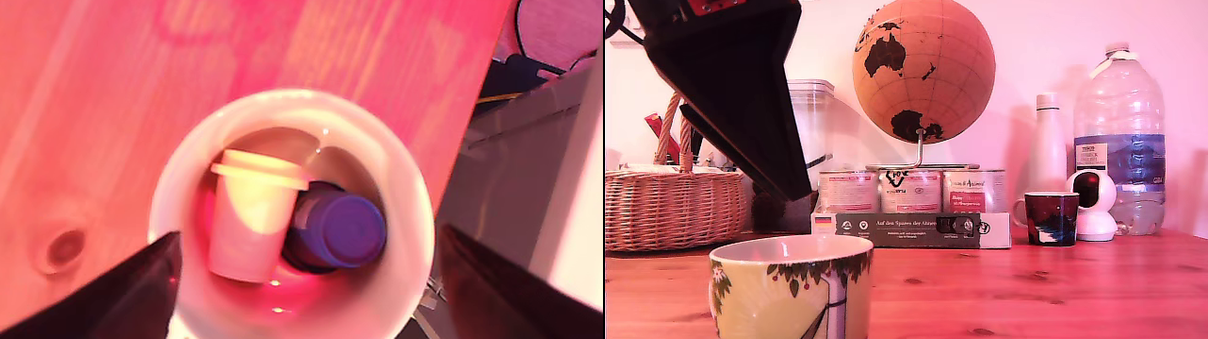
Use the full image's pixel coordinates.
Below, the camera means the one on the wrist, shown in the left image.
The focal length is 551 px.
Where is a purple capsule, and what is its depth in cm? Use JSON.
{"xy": [337, 233], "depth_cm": 17.7}
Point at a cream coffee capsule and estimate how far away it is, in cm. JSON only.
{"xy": [247, 214], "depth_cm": 17.6}
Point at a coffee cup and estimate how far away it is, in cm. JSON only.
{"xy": [411, 193], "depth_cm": 16.5}
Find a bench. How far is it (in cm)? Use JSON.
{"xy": [75, 9], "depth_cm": 23.9}
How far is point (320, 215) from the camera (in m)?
0.179
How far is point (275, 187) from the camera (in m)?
0.175
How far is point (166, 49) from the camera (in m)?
0.240
